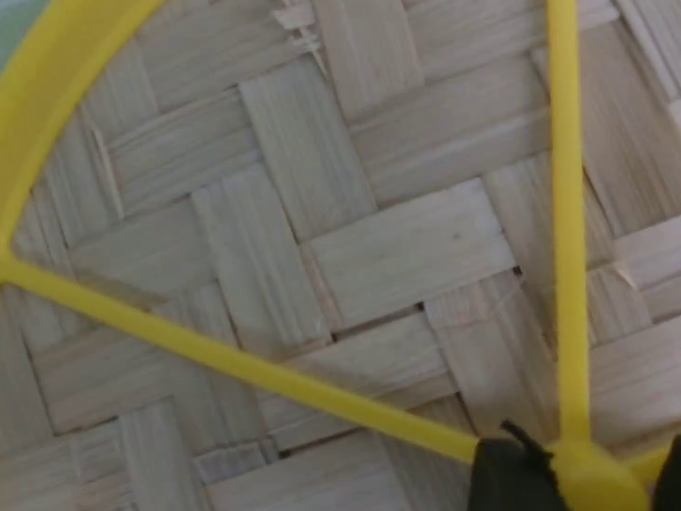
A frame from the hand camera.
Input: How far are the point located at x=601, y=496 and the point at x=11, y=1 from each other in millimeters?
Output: 191
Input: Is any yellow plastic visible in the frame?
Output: Yes, there is.
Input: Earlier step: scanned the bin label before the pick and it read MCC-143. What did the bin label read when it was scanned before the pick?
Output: The bin label read MCC-143.
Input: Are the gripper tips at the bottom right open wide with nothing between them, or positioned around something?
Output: Positioned around something
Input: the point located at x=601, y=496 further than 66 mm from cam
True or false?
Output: true
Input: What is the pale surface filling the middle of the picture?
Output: Woven strips, likely bamboo or wood
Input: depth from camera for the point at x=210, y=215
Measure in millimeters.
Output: 138
